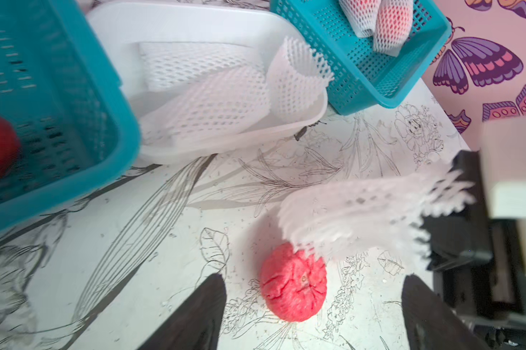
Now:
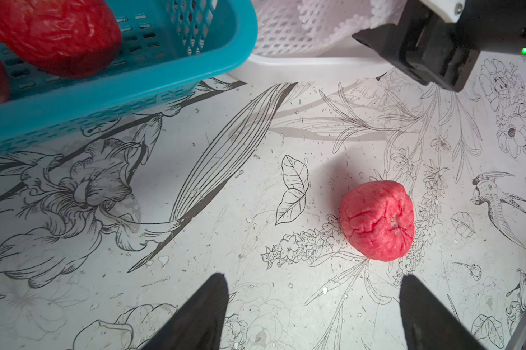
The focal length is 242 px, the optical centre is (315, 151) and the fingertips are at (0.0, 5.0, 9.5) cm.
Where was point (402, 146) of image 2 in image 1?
[325, 197]
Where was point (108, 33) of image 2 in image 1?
[1, 149]
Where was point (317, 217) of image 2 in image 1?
[239, 285]
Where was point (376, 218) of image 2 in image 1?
[283, 283]
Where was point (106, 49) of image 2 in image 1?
out of view
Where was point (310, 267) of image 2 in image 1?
[232, 339]
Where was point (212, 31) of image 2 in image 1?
[105, 139]
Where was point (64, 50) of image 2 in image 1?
out of view
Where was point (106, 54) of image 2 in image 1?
out of view
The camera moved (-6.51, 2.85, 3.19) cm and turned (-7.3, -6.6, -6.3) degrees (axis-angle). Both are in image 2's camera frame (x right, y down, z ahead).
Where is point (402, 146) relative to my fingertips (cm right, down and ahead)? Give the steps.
Match in image 1: (325, 197)
Lens distortion: small
With the camera's turn undone = (325, 197) rotated by (7.3, 6.6, 6.3) degrees = (349, 168)
Disparity in x = 349 − 402 = -53 px
Pixels from centre = 349 − 315 = 34 px
Depth = (focal length × move right − pixels from centre × move ahead) ÷ disparity = (242 × (-6.51) − 34 × 3.19) ÷ (-53) = (-1575.42 − 108.46) ÷ (-53) = -1683.88 ÷ (-53) = 31.8 cm
Right of the camera = (x − centre x) × depth ÷ focal length = (402 − 315) × 31.8 ÷ 242 = 11.4 cm
Down from the camera = (y − centre y) × depth ÷ focal length = (146 − 151) × 31.8 ÷ 242 = -0.7 cm
From the fingertips = (right, down, depth) − fingertips = (11.4, -0.7, 31.8) − (0.0, 5.0, 9.5) = (11.4, -5.7, 22.3) cm
Would the fingertips close on that exact spot? no
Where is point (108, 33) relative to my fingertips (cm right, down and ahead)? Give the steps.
Match in image 1: (1, 149)
Lens distortion: small, but non-square pixels can throw off triangulation
Depth by eye ≈ 17.4 cm
Right of the camera ≈ -14.9 cm
Down from the camera ≈ -8.0 cm
From the fingertips = (right, down, depth) − fingertips = (-14.9, -8.0, 17.4) − (0.0, 5.0, 9.5) = (-14.9, -13.0, 7.9) cm
Would the fingertips close on that exact spot? no
